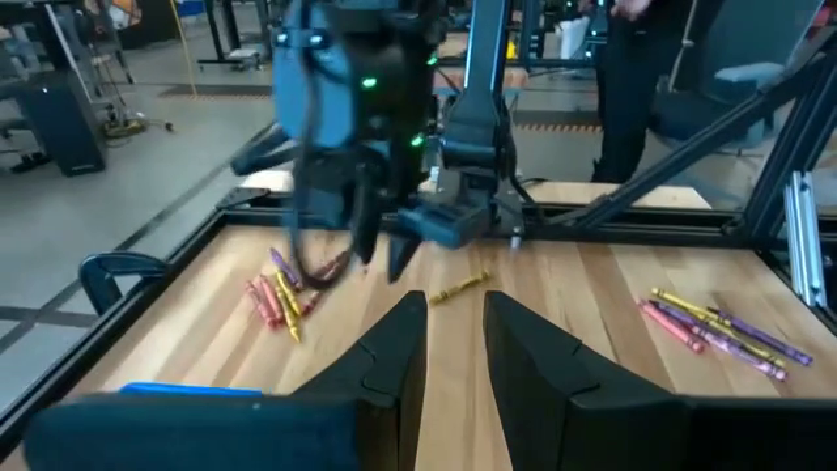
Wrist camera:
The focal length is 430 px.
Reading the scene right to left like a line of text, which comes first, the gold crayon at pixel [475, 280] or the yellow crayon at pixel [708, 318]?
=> the yellow crayon
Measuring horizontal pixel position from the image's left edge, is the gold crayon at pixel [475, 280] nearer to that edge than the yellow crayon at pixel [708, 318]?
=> yes
